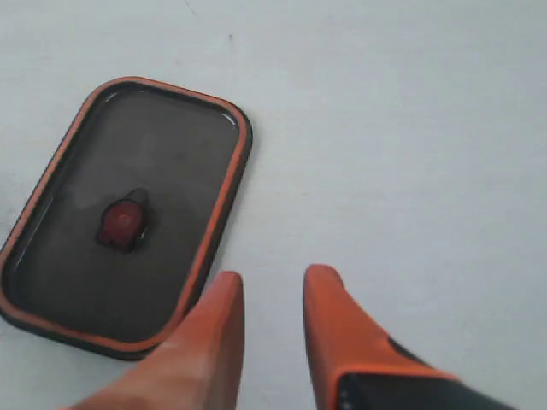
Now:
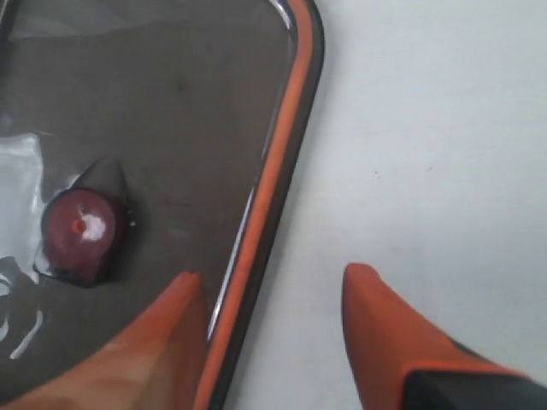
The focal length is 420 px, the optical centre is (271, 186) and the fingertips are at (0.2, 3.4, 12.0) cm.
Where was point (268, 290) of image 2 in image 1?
[218, 262]
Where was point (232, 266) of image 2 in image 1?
[199, 246]
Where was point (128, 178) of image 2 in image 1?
[149, 198]
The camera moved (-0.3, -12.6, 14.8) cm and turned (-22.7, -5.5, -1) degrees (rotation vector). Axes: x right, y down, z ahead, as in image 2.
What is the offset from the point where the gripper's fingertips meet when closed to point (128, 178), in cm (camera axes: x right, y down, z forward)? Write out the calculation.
In image 1: (149, 198)
Lens distortion: small
Without the rotation = (149, 198) rotated by (22.7, 5.5, 1) degrees = (186, 24)
Parallax in y = 24 − 178 = -154 px
Pixels from centre = 24 − 186 = -162 px
Depth = (focal length × move down − pixels from centre × move ahead) ÷ parallax = (420 × (-12.6) − (-162) × 14.8) ÷ (-154) = (-5292 − (-2397.6)) ÷ (-154) = -2894.4 ÷ (-154) = 18.8 cm
Right of the camera = (x − centre x) × depth ÷ focal length = (128 − 271) × 18.8 ÷ 420 = -6.4 cm
Down from the camera = (y − centre y) × depth ÷ focal length = (178 − 186) × 18.8 ÷ 420 = -0.4 cm
Offset = (right, down, depth) − fingertips = (-6.4, -0.4, 18.8) − (0.2, 3.4, 12.0) = (-6.6, -3.8, 6.8) cm
Between the fingers? no
